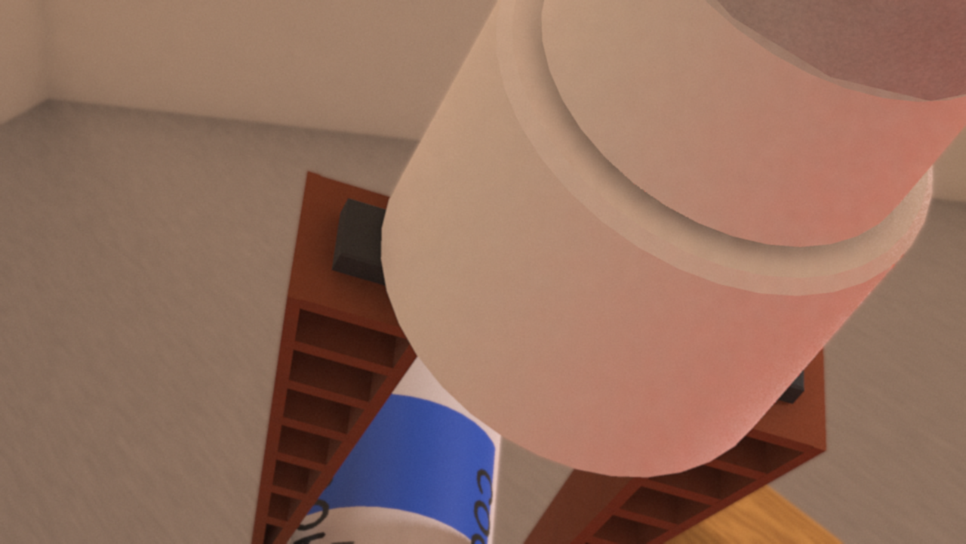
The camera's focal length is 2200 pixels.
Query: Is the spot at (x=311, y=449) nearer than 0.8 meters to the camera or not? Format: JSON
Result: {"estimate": true}
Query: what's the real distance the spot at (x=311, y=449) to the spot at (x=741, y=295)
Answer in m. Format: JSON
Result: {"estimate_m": 0.135}
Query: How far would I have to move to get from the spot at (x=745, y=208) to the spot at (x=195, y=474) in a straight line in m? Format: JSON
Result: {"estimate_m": 2.550}
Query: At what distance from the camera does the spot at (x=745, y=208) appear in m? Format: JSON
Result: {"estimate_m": 0.349}
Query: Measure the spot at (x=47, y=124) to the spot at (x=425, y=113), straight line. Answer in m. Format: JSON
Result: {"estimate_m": 0.742}
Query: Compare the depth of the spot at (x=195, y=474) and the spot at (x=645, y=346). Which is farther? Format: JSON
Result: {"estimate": "spot at (x=195, y=474)"}
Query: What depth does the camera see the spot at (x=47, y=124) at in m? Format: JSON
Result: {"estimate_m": 4.296}
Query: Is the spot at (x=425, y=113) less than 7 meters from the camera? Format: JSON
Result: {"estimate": true}
